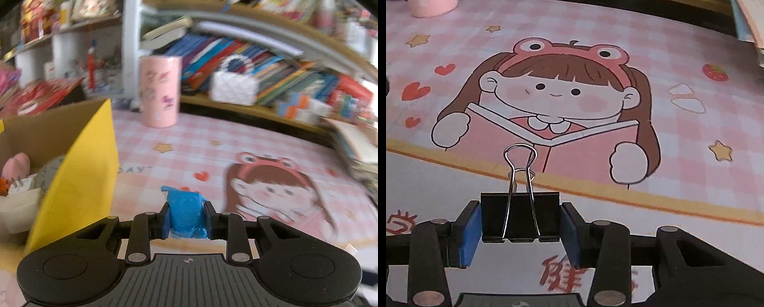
### Not the pixel distance, the real one: how far is point (620, 46) from the mat located at (674, 151)?
17.8cm

### Which is the far one, point (734, 229) or point (443, 11)?
point (443, 11)

### How much larger is the depth of the mat located at (674, 151) than that of the black binder clip located at (520, 217)?
14.3cm

### What is the distance between the camera and point (569, 70)?
34.0cm

### distance camera point (674, 267)
7.1cm

